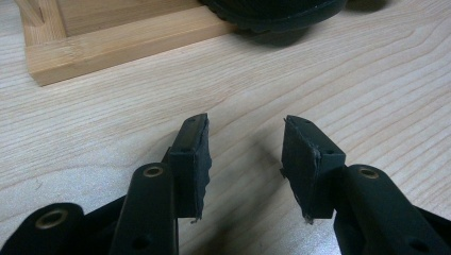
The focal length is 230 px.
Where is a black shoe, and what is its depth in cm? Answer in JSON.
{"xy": [259, 15], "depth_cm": 12.7}
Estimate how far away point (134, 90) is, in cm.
12.6
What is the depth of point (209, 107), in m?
0.125
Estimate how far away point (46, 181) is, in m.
0.099
